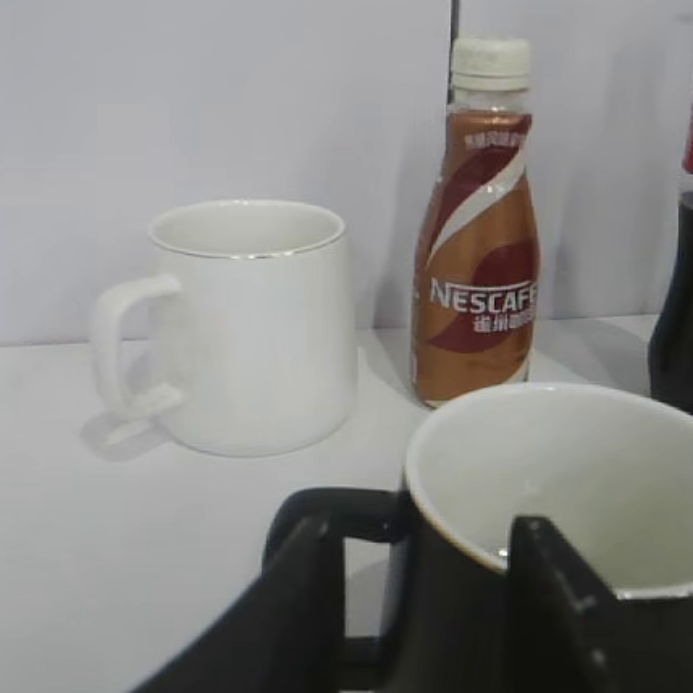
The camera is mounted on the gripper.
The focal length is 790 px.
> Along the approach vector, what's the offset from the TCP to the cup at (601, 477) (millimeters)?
I'd say 84mm.
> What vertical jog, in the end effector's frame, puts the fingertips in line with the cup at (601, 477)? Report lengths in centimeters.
Move 3.1cm down.
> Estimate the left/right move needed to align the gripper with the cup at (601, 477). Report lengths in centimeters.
Roughly 4.8cm right for the cup at (601, 477).
